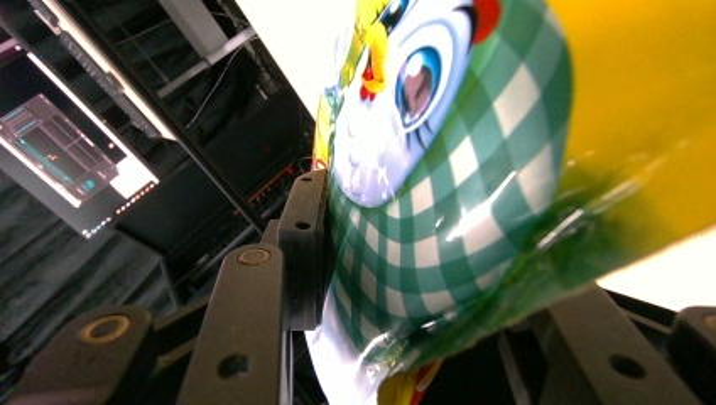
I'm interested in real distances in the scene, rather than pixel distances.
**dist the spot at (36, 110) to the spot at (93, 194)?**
roughly 35.7 cm

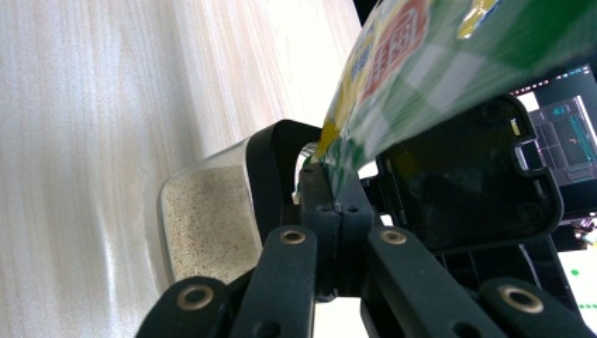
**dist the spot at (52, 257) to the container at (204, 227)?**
roughly 5.7 cm

